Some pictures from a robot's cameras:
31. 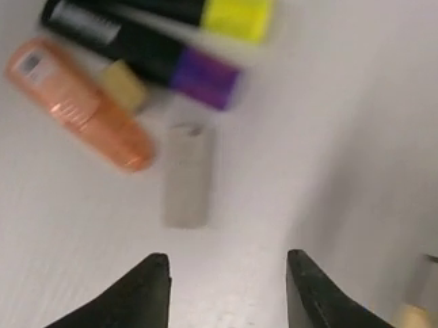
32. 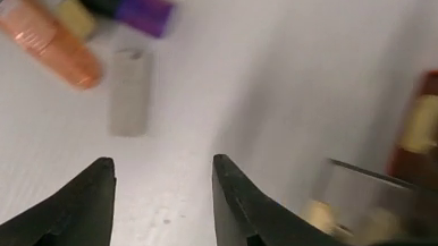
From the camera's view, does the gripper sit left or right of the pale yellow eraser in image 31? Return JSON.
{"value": "right"}
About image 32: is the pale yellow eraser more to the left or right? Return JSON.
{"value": "left"}
